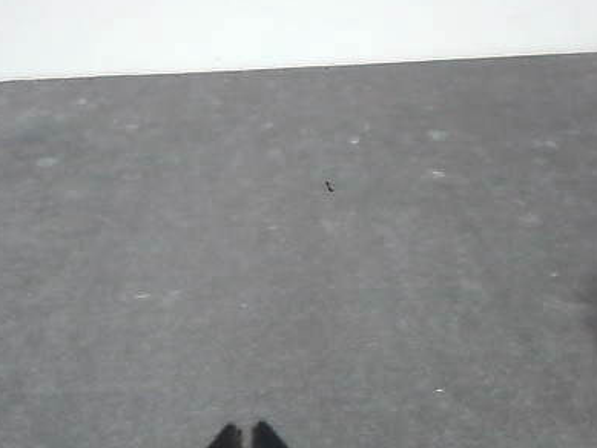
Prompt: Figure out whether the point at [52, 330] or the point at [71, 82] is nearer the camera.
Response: The point at [52, 330].

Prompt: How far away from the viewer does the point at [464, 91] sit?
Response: 0.65m.

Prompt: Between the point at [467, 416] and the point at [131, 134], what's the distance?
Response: 0.39m.

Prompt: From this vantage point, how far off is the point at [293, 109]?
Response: 0.62m.

